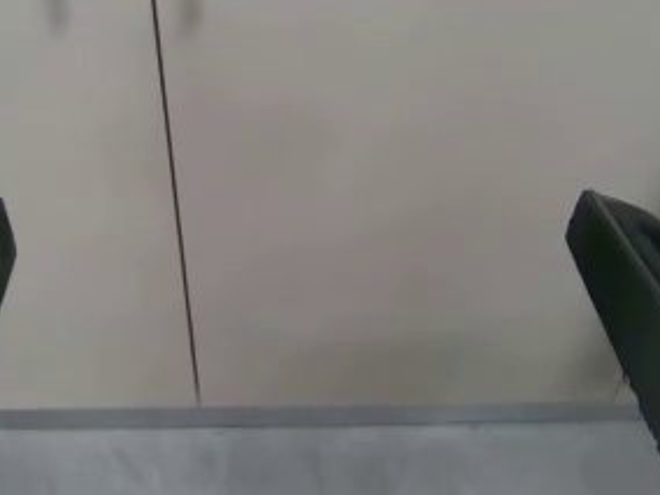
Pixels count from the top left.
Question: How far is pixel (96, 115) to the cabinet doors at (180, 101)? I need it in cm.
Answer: 5.5cm.

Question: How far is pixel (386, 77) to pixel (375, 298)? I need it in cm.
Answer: 20.5cm.

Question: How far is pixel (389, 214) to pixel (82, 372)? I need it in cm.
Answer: 30.8cm.

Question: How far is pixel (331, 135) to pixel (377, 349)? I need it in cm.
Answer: 23.3cm.

